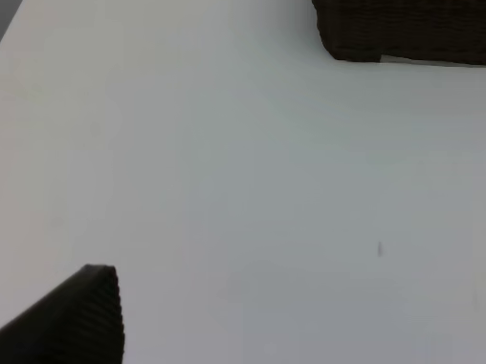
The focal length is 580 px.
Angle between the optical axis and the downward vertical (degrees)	35
